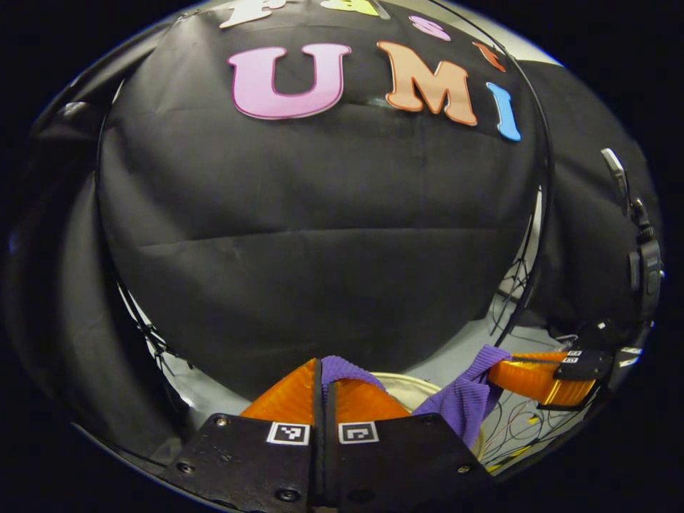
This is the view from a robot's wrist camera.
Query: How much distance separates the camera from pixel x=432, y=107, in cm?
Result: 42.3
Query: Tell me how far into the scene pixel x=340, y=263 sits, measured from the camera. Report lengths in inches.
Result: 19.4
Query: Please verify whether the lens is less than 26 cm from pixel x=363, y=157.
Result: Nope
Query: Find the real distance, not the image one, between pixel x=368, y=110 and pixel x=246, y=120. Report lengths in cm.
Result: 26.6
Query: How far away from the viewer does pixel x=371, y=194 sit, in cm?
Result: 46.6
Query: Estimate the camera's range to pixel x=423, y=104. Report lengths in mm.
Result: 417
